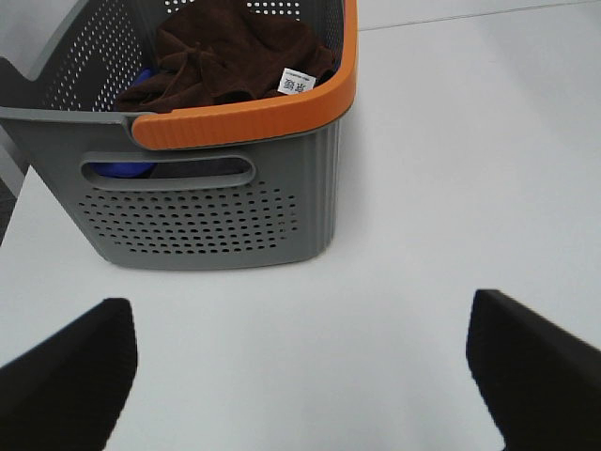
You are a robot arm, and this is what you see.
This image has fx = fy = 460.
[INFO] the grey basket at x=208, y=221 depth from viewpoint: 14.6 inches
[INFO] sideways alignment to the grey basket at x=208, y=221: 2.7 inches to the left
